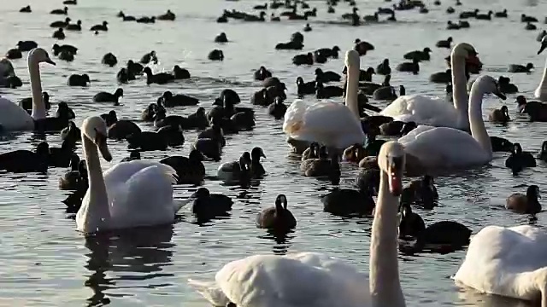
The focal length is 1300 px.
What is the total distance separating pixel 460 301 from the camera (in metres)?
10.4

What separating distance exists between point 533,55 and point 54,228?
83.4 feet

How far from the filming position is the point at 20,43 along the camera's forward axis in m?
38.5

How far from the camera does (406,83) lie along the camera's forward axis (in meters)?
29.6

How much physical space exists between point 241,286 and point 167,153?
9.49m

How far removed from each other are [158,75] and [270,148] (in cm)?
1065

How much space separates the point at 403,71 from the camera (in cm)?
3212

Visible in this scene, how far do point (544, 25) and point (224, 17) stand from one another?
41.5ft

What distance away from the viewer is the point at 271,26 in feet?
166

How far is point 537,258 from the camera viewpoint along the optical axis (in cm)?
1020

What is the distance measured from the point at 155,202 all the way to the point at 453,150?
210 inches

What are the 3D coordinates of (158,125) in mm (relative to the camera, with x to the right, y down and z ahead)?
(-1844, -445, 20891)

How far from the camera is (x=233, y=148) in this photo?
19.2 meters

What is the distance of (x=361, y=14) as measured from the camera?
5781 cm

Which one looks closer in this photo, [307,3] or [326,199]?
[326,199]

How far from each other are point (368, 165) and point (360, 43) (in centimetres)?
2102

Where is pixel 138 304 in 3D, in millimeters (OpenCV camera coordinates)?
(-1059, 1186, 10180)

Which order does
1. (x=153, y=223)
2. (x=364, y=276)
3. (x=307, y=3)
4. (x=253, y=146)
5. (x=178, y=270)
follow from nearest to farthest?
(x=364, y=276) → (x=178, y=270) → (x=153, y=223) → (x=253, y=146) → (x=307, y=3)

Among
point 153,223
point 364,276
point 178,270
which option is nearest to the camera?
point 364,276

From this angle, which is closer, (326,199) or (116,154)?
(326,199)

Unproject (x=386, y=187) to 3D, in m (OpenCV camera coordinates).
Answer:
(0.74, 0.22, 8.55)

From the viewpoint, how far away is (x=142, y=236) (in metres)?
13.0

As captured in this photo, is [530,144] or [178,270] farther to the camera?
[530,144]
